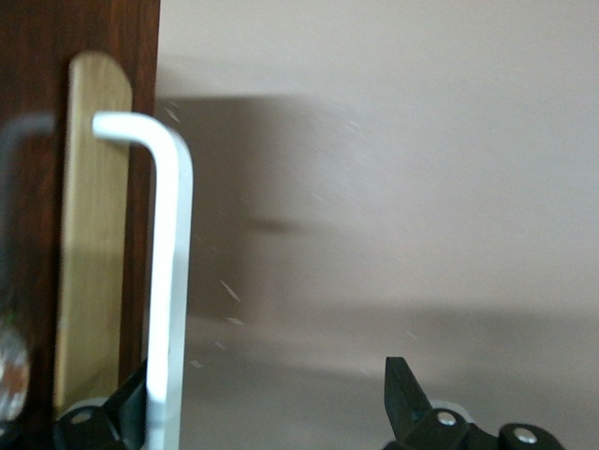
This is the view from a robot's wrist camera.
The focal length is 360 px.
Relative to the end effector, the white handle falls on the left.
In the gripper's camera frame, the direction toward the white handle is up.
